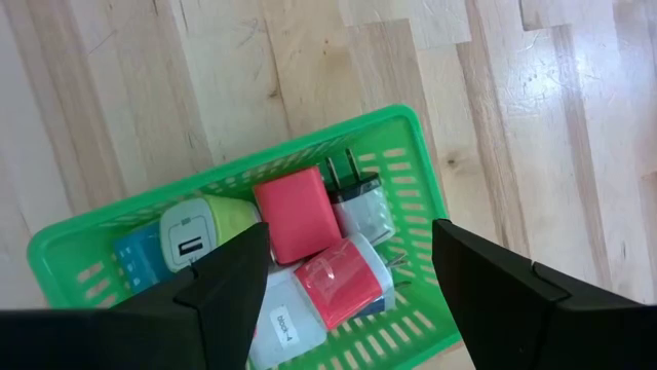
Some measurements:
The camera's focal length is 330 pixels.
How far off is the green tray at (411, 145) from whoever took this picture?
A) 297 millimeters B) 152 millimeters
B
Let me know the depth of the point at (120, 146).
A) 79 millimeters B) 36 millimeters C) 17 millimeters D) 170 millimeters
D
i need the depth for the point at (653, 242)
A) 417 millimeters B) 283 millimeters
B
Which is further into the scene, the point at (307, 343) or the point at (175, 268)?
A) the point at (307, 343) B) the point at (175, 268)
A
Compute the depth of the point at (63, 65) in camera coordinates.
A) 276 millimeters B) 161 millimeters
B
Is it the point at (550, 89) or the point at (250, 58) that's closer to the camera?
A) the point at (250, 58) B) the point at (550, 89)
A
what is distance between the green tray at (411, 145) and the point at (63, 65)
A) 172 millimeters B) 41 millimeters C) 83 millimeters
A
